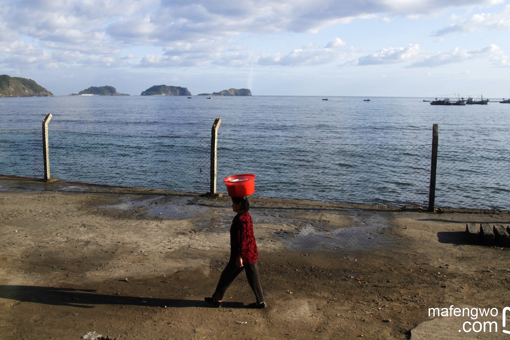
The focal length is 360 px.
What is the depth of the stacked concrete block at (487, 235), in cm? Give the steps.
Edge pixels: (487, 223), (487, 245)
Actual size ≈ 39.1 cm
Size in pixels = 245 − 223 = 22 px
Depth = focal length × actual size ÷ size in pixels = 360 × 39.1 ÷ 22 = 639.8 cm
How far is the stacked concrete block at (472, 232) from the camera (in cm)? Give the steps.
Edge pixels: (472, 222), (472, 242)
Actual size ≈ 36.5 cm
Size in pixels = 242 − 222 = 20 px
Depth = focal length × actual size ÷ size in pixels = 360 × 36.5 ÷ 20 = 657.0 cm
